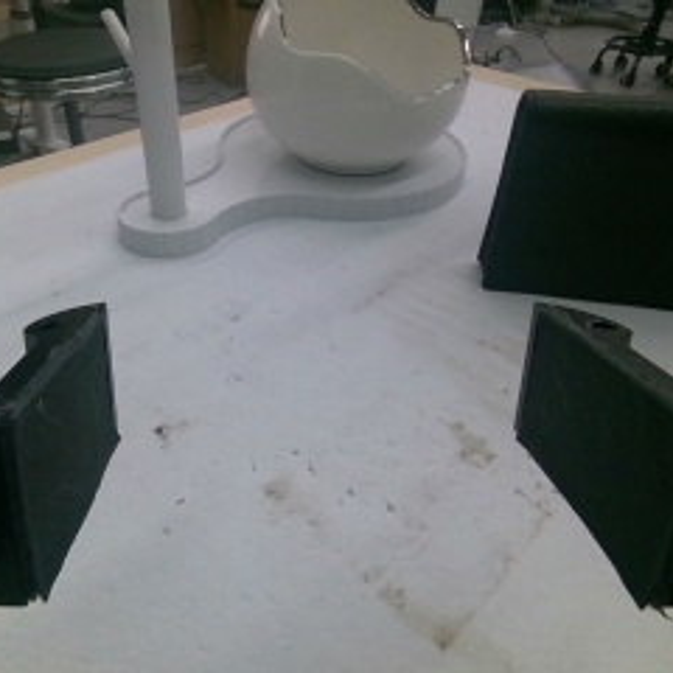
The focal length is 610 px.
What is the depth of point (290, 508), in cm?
20.6
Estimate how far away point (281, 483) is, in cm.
21.4
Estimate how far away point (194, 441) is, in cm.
22.8
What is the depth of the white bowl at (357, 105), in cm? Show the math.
Actual size ≈ 12.4 cm
Opposite edges: (248, 86), (464, 86)
Size in pixels = 464 - 248 = 216 px
Depth = focal length * actual size / size in pixels = 610 * 12.4 / 216 = 35.0 cm
